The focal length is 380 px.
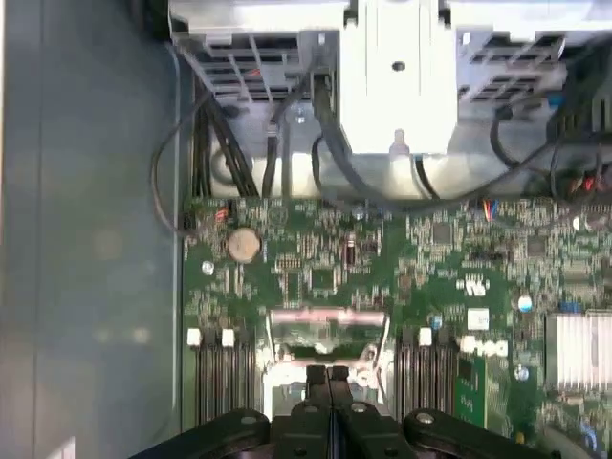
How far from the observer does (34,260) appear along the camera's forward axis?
0.115m

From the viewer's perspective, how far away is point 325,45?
0.563 feet

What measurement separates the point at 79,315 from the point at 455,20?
190 mm

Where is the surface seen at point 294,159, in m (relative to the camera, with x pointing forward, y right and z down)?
(0.253, -0.006, -0.050)

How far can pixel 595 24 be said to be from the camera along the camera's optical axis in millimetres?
157

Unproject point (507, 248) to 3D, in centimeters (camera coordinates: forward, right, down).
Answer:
(23.3, 12.6, 0.9)

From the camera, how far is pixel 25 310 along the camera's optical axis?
11.2 cm

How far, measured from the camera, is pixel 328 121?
0.167 metres

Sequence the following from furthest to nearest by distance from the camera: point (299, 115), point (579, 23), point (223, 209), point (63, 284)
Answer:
point (299, 115), point (223, 209), point (579, 23), point (63, 284)

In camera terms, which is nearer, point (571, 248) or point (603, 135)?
point (603, 135)

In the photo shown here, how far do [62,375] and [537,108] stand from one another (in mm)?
294

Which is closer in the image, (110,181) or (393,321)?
(110,181)

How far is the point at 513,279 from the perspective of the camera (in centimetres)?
23.2

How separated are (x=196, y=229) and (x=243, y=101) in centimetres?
8.7

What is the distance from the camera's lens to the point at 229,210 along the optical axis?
22.5 cm

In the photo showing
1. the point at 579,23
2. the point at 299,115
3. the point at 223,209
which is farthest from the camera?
the point at 299,115

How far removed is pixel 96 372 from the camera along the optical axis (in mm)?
151

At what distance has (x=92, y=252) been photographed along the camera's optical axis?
0.147m

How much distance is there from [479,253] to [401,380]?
91 mm

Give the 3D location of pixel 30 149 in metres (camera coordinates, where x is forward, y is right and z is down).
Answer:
(0.113, -0.082, -0.025)

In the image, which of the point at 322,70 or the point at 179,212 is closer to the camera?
the point at 322,70

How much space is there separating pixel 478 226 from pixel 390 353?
0.314 feet

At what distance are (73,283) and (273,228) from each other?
0.124 metres
